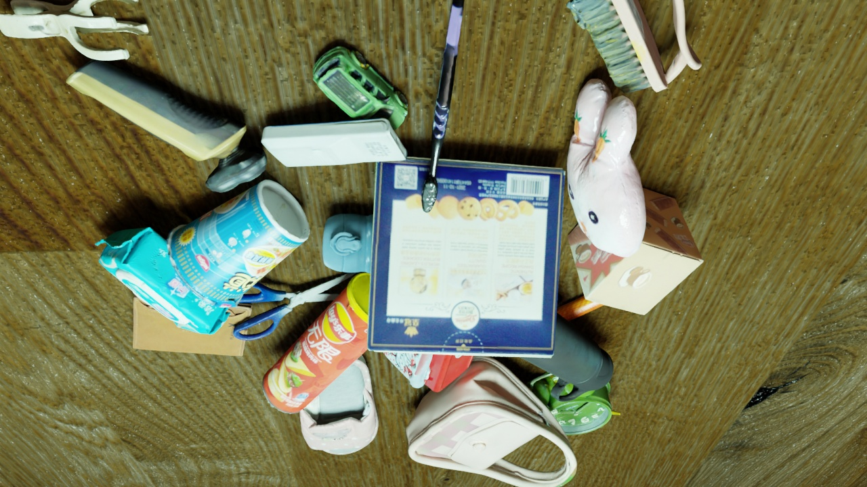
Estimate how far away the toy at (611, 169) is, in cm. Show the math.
Edges: (595, 79), (612, 254)
True size across the line of sight ~ 15.8 cm
Size in the image = sqrt((612 - 595)**2 + (254 - 79)**2) = 176 px
Focal length ~ 620 px
Distance from the camera = focal length * true size / size in the image = 620 * 15.8 / 176 = 55.7 cm
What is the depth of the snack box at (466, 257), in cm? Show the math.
Edges: (466, 161), (466, 355)
True size across the line of sight ~ 18.6 cm
Size in the image = 355 - 161 = 194 px
Distance from the camera = focal length * true size / size in the image = 620 * 18.6 / 194 = 59.4 cm
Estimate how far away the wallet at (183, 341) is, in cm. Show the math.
Edges: (132, 306), (251, 314)
True size across the line of sight ~ 14.3 cm
Size in the image = sqrt((251 - 132)**2 + (314 - 306)**2) = 119 px
Distance from the camera = focal length * true size / size in the image = 620 * 14.3 / 119 = 74.5 cm
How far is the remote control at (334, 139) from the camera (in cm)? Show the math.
Edges: (265, 148), (399, 138)
True size across the line of sight ~ 11.9 cm
Size in the image = sqrt((399 - 265)**2 + (148 - 138)**2) = 134 px
Distance from the camera = focal length * true size / size in the image = 620 * 11.9 / 134 = 55.1 cm
